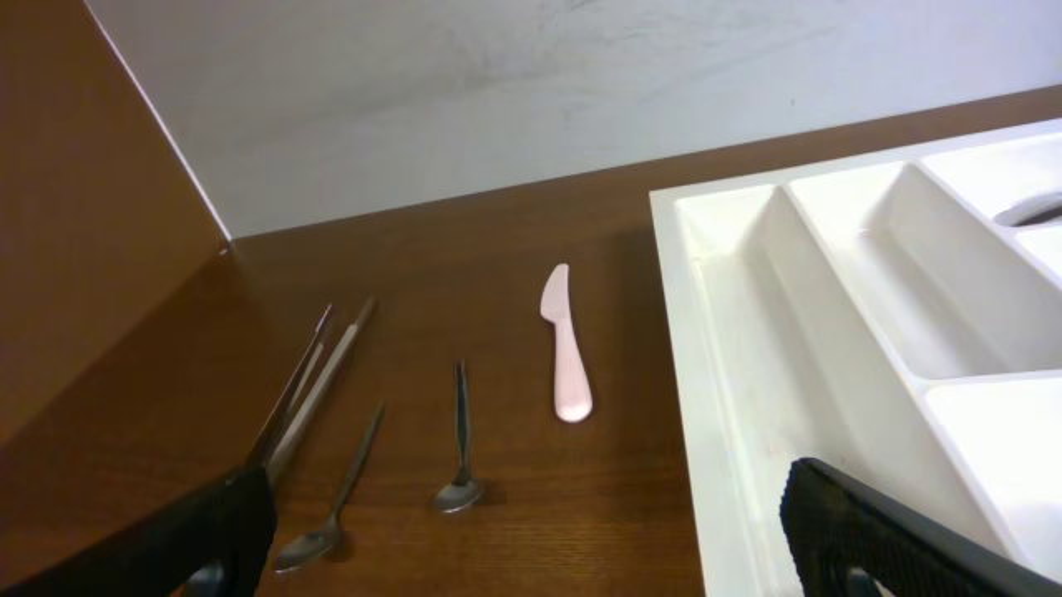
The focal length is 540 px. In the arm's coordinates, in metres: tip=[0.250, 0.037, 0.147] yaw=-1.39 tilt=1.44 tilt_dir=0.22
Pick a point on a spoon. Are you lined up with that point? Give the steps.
Spoon: pixel (319, 541)
Spot straight below the gripper: below the image
Offset right in the image ≈ -0.153 m
Offset up in the image ≈ 0.103 m
Image right, in the arm's axes = (cos(yaw), sin(yaw)) = (cos(-1.39), sin(-1.39)) = (0.180, -0.984)
Image up, in the arm's axes = (-sin(yaw), cos(yaw)) = (0.984, 0.180)
Move = offset right × image right + offset up × image up = -0.153 × (0.180, -0.984) + 0.103 × (0.984, 0.180) = (0.074, 0.169) m
Goal = tip + move = (0.250, 0.037) + (0.074, 0.169) = (0.324, 0.206) m
Length of the move = √(0.074² + 0.169²) = 0.184 m
Lined up (within 0.02 m)? 0.184 ≥ 0.02, so no
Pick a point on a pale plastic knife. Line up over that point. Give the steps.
Pale plastic knife: pixel (573, 400)
Spot straight below the gripper: below the image
Offset right in the image ≈ -0.011 m
Offset up in the image ≈ 0.169 m
Image right, in the arm's axes = (cos(yaw), sin(yaw)) = (cos(-1.39), sin(-1.39)) = (0.180, -0.984)
Image up, in the arm's axes = (-sin(yaw), cos(yaw)) = (0.984, 0.180)
Move = offset right × image right + offset up × image up = -0.011 × (0.180, -0.984) + 0.169 × (0.984, 0.180) = (0.164, 0.041) m
Goal = tip + move = (0.250, 0.037) + (0.164, 0.041) = (0.414, 0.078) m
Length of the move = √(0.164² + 0.041²) = 0.169 m
Already lined up (within 0.02 m)? 0.169 ≥ 0.02, so no
